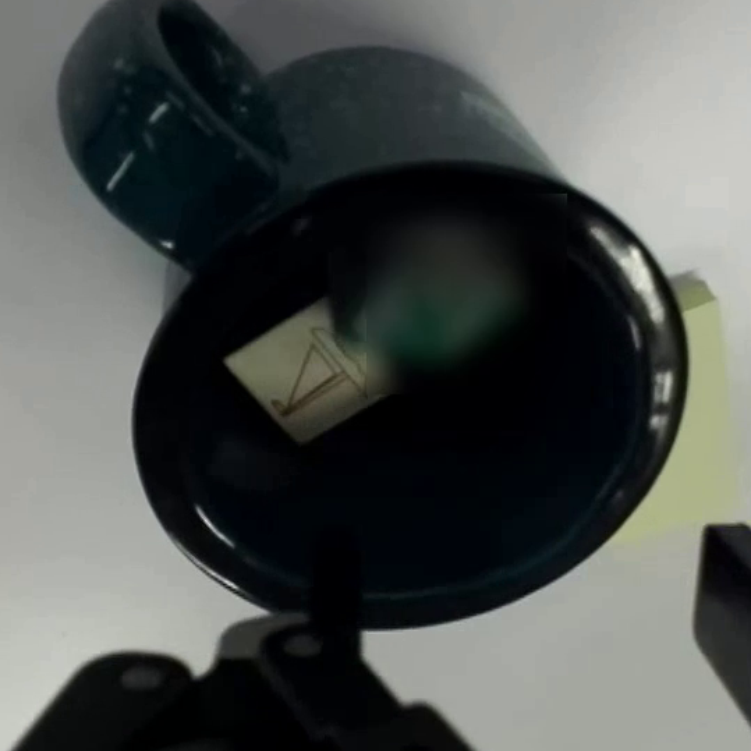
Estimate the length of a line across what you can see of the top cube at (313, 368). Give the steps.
Actual span ≈ 2.5 cm
Opposite edges: (267, 411), (343, 341)
Span in the image = √((343 − 267)² + (411 − 341)²) = 103 px
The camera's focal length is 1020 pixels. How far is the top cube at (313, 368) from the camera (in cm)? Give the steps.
Distance from the camera = focal length × actual span / span in the image = 1020 × 2.5 / 103 = 24.8 cm
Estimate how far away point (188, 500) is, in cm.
19.7
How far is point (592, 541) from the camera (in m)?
0.208
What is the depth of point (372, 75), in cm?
21.7
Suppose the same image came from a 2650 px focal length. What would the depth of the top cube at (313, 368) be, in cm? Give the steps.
Distance from the camera = focal length × actual span / span in the image = 2650 × 2.5 / 103 = 64.3 cm
